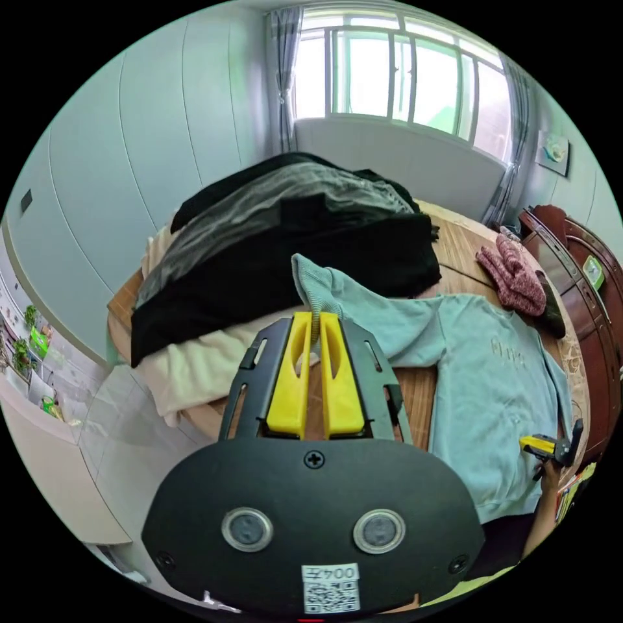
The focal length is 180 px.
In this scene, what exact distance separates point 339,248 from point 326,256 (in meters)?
0.051

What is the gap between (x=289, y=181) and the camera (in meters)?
0.515

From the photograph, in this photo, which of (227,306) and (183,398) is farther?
(227,306)

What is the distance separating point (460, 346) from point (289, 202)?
703mm

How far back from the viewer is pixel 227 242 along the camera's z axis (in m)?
0.501

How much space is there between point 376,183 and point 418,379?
33.42 inches

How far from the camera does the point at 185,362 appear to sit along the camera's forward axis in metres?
0.432

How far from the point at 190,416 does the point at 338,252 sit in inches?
24.41

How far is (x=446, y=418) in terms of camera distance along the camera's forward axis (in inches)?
13.27

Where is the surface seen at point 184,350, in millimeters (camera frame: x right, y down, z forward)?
(-379, 99, 454)

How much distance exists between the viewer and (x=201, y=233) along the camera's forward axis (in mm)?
519

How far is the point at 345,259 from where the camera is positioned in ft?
1.701

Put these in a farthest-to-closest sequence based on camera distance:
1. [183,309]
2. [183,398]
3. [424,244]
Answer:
[424,244] → [183,309] → [183,398]

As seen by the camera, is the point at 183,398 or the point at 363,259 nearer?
the point at 183,398

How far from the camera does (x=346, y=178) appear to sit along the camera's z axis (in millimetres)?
598

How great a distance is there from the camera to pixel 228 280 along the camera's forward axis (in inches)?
19.31

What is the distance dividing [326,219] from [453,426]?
0.682 metres

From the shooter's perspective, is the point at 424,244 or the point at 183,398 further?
the point at 424,244

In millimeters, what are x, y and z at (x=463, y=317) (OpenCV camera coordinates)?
(542, 0, 531)

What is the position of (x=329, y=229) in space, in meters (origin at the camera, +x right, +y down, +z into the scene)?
(0.050, -0.266, 0.518)

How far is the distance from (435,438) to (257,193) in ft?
2.824

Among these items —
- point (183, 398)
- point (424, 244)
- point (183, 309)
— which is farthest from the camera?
point (424, 244)

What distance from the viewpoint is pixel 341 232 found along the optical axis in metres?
0.512
